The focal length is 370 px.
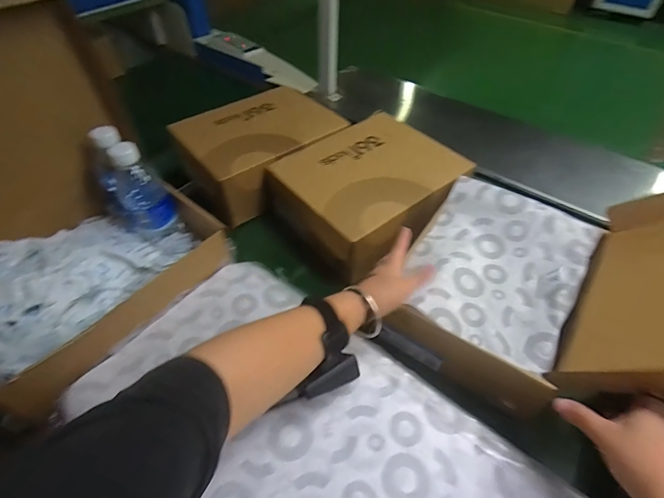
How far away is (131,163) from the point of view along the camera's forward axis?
18.74 inches

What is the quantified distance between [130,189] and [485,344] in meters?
0.520

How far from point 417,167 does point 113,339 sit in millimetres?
521

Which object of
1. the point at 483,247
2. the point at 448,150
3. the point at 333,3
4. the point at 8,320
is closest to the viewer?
the point at 8,320

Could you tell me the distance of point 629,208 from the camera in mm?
506

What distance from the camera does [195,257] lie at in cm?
49.9

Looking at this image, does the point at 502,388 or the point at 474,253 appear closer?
the point at 502,388

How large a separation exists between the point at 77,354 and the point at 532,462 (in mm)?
513

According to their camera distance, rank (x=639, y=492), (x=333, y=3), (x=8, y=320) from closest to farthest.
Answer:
(x=639, y=492) → (x=8, y=320) → (x=333, y=3)

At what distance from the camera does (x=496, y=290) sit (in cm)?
52.7

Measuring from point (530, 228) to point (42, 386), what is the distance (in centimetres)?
65.7

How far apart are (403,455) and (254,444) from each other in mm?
160

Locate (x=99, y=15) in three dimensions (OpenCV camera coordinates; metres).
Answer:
(-0.551, -0.554, 0.882)

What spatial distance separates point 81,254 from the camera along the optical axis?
0.518m

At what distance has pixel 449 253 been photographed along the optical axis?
55.1cm

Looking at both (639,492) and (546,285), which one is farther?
(546,285)

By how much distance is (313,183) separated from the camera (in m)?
0.616

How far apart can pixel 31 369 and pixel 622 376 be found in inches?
22.63

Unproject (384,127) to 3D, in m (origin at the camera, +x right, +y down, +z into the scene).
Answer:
(0.099, -0.232, 0.705)

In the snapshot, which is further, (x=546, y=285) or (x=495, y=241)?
(x=495, y=241)

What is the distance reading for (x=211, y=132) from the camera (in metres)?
0.691

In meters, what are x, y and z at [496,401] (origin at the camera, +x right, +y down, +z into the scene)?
(0.215, 0.200, 0.485)

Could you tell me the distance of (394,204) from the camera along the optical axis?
1.944 feet
